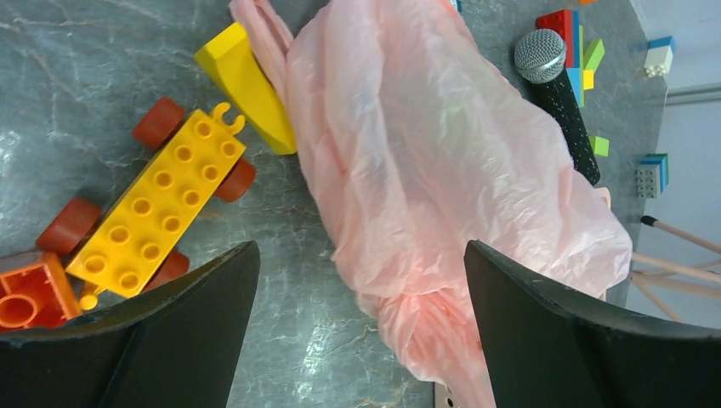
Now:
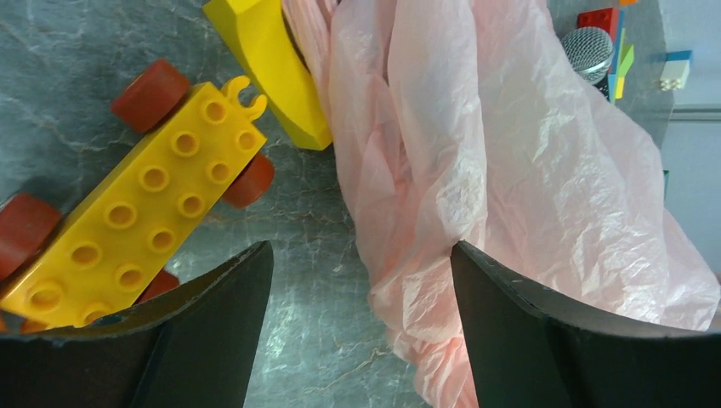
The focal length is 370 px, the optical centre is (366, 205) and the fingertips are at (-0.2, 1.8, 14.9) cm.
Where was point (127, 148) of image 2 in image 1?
[145, 163]
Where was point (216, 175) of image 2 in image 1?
[208, 176]
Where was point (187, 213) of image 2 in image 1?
[189, 205]
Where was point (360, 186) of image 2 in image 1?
[316, 177]
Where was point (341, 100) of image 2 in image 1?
[296, 114]
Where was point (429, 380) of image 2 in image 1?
[388, 328]
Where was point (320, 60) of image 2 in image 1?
[282, 85]
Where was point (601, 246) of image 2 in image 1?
[496, 202]
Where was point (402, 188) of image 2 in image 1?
[345, 175]
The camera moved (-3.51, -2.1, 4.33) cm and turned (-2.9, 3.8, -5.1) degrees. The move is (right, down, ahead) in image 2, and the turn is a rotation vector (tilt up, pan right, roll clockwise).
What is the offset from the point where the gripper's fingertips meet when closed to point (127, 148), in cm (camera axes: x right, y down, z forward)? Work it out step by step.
Match in image 1: (145, 163)
Lens distortion: small
With the camera's turn undone = (145, 163) rotated by (2.9, -3.8, 5.1) degrees = (114, 120)
Disparity in y = 120 - 148 = -28 px
Pixels from centre = 120 - 205 = -85 px
Depth = (focal length · move down - pixels from centre · move ahead) / disparity = (370 · (-2.1) - (-85) · 4.33) / (-28) = (-777 - (-368.05)) / (-28) = -408.95 / (-28) = 14.6 cm
Right of the camera ≈ -9.6 cm
Down from the camera ≈ -2.3 cm
From the fingertips = (right, down, depth) - fingertips = (-9.6, -2.3, 14.6) - (-0.2, 1.8, 14.9) = (-9.4, -4.1, -0.3) cm
Is that point where the fingertips would close? no
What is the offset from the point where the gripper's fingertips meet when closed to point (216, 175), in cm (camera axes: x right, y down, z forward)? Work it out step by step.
Match in image 1: (208, 176)
Lens distortion: small
With the camera's turn undone = (208, 176) rotated by (2.9, -3.8, 5.1) degrees = (181, 140)
Disparity in x = 181 - 216 = -35 px
Pixels from centre = 181 - 366 = -185 px
Depth = (focal length · move right - pixels from centre · move ahead) / disparity = (370 · (-3.51) - (-185) · 4.33) / (-35) = (-1298.7 - (-801.05)) / (-35) = -497.65 / (-35) = 14.2 cm
Right of the camera = (x - centre x) · depth / focal length = (216 - 366) · 14.2 / 370 = -5.8 cm
Down from the camera = (y - centre y) · depth / focal length = (175 - 205) · 14.2 / 370 = -1.2 cm
From the fingertips = (right, down, depth) - fingertips = (-5.8, -1.2, 14.2) - (-0.2, 1.8, 14.9) = (-5.6, -3.0, -0.7) cm
Is that point where the fingertips would close? no
